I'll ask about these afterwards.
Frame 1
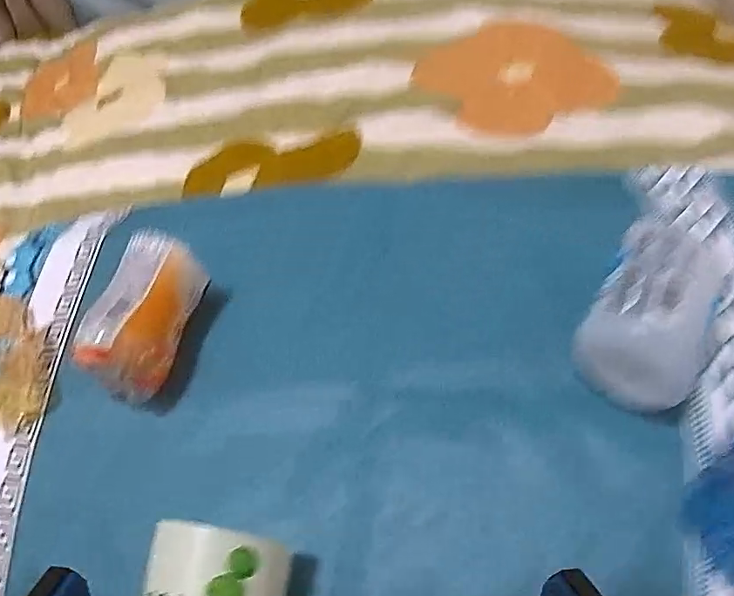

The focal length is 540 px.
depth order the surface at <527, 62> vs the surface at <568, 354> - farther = surface at <527, 62>
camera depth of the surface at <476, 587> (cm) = 20.5
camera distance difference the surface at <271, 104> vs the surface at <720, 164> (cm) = 24.6
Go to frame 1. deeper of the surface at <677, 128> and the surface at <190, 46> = surface at <190, 46>
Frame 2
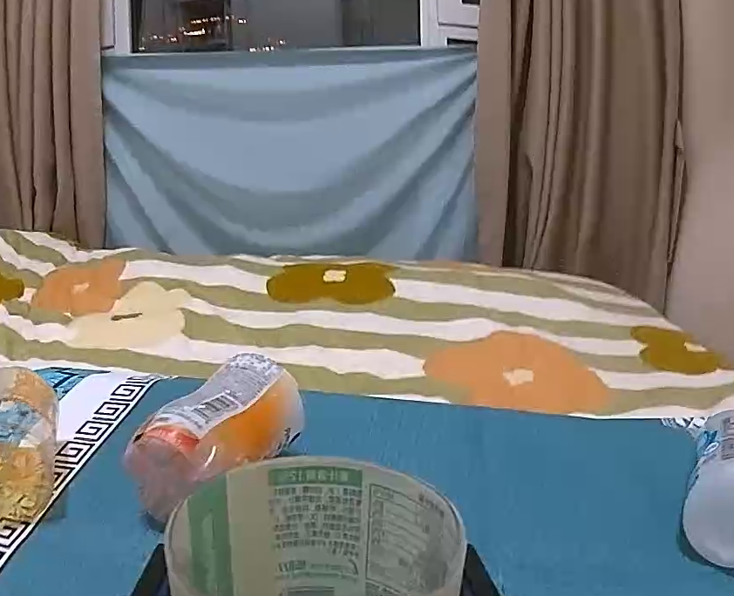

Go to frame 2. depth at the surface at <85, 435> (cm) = 29.6
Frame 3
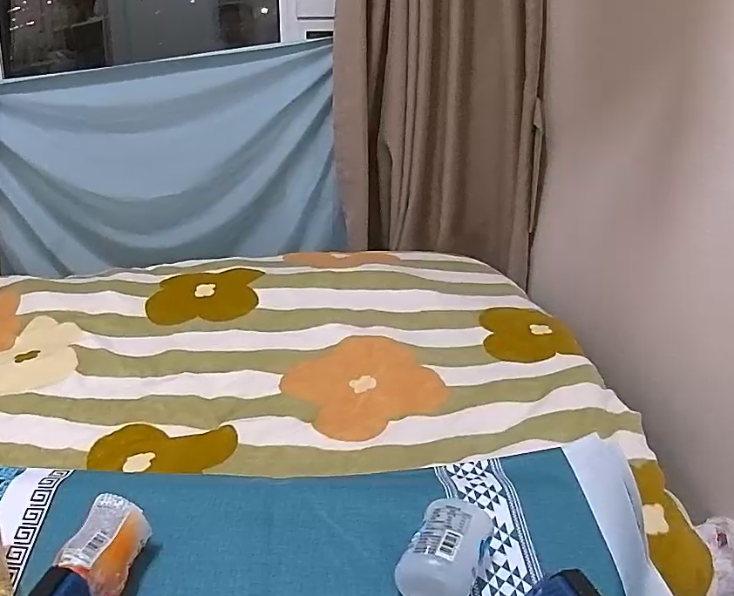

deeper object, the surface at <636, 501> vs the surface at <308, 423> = surface at <308, 423>
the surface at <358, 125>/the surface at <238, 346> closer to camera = surface at <238, 346>
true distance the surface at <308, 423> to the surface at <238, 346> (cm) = 25.9
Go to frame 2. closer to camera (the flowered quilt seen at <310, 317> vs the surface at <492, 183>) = flowered quilt seen at <310, 317>
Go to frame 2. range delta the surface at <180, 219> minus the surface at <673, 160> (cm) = 30.8
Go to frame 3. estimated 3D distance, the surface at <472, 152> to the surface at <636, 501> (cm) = 125.0
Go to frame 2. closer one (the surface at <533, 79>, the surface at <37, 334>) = surface at <37, 334>
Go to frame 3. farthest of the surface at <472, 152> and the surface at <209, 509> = surface at <472, 152>
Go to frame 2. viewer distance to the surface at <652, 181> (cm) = 130.2
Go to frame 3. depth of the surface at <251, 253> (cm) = 165.8
